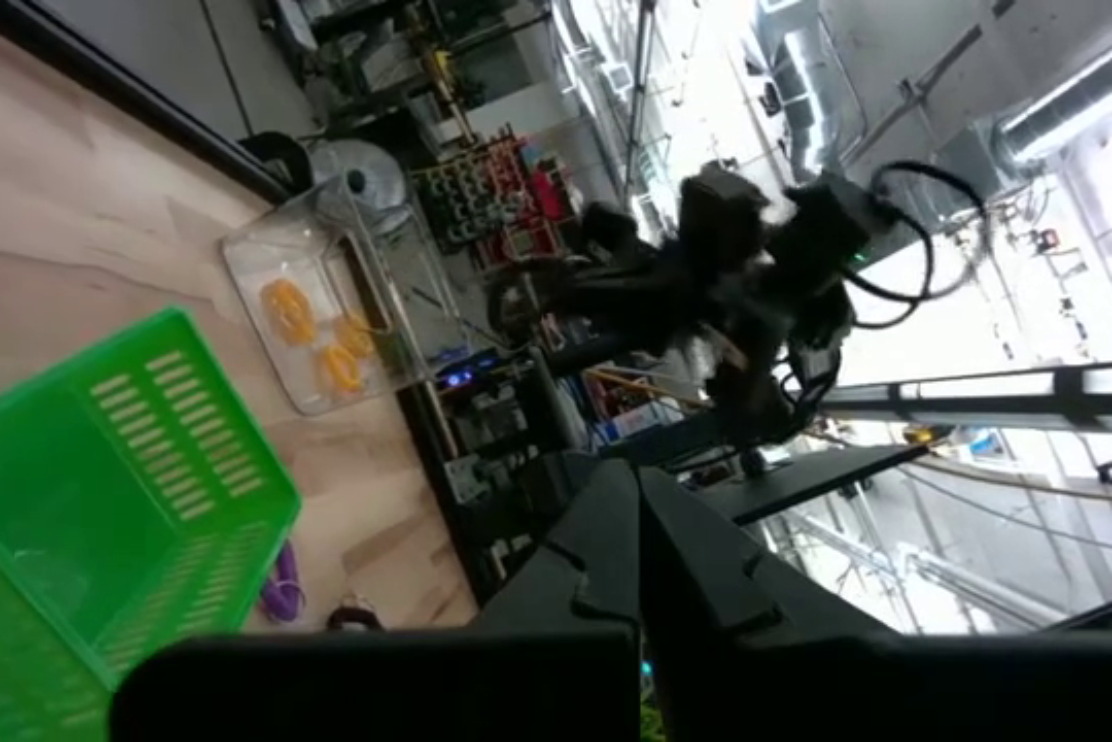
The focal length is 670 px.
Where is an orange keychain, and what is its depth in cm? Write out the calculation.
Location: (283, 299)
Opposite edges: (274, 281), (304, 342)
Apparent span = √((304 - 274)² + (342 - 281)²) = 68 px
Real span ≈ 5.6 cm
Distance = focal length · real span / apparent span = 670 · 5.6 / 68 = 55.2 cm
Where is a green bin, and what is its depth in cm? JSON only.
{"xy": [110, 503], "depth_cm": 30.4}
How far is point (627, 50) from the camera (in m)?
4.170
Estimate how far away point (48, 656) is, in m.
0.197
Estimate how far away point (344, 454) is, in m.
0.616
